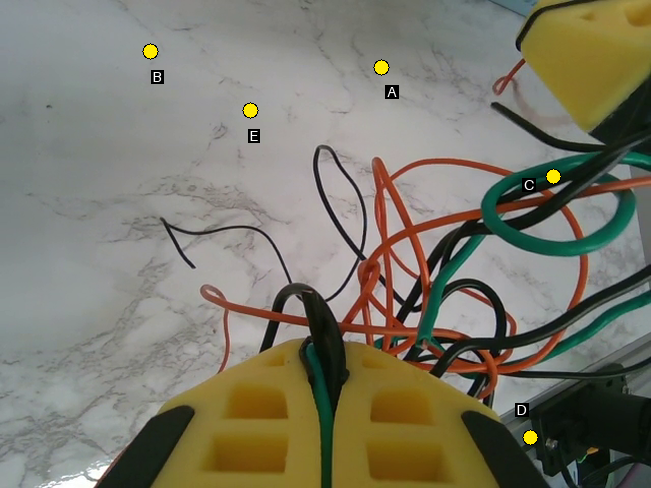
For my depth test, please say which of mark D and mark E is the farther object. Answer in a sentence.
Mark D, it's more distant.
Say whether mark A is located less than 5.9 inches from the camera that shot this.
nope
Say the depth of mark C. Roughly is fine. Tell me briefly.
Somewhere near 4 inches.
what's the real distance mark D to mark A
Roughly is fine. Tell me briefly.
Approximately 16 inches.
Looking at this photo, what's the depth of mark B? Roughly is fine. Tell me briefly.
About 10 inches from the camera.
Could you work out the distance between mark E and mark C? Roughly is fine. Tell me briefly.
About 9 inches apart.
